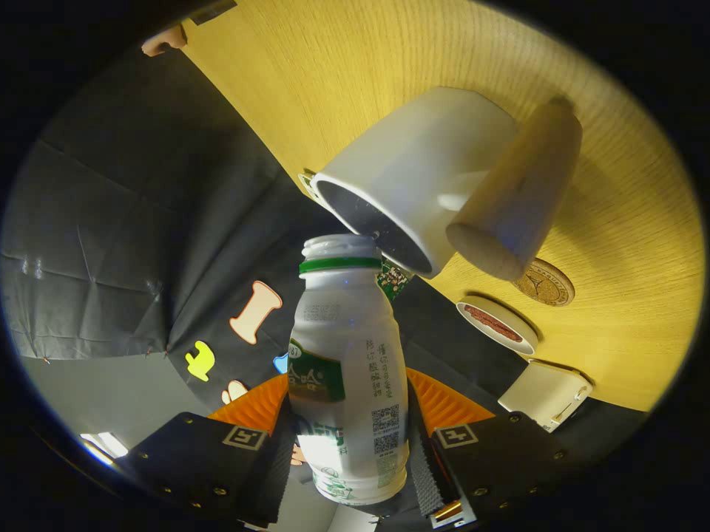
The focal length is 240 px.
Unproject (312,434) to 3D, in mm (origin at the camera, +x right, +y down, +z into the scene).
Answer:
(-19, 86, 82)

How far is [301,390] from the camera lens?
0.089 m

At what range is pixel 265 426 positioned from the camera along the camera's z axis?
69 millimetres

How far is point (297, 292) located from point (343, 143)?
0.735 metres

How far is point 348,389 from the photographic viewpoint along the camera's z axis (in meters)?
0.085

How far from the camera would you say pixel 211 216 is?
87.1 centimetres

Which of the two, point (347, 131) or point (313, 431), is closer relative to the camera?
point (313, 431)

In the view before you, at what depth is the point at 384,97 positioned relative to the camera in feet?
0.490

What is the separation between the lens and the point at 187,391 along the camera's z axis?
3.289 ft

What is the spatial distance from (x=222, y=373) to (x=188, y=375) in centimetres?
33.7

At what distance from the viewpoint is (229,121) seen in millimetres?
647

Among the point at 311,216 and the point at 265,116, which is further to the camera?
the point at 311,216

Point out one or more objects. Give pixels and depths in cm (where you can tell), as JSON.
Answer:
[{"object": "white cup", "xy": [415, 174]}, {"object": "small white dish", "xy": [498, 325]}, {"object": "yellow wooden table", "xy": [622, 222]}, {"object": "round brown coaster", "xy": [545, 283], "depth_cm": 20.7}, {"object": "white plastic bottle", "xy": [348, 369], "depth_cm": 8.7}, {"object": "black cloth wall", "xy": [119, 244]}]

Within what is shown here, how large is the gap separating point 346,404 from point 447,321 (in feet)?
2.416

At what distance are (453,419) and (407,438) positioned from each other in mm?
33

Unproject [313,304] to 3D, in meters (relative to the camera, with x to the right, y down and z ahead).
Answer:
(-0.018, 0.019, 0.100)

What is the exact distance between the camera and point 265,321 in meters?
0.927

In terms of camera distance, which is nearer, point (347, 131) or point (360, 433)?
point (360, 433)
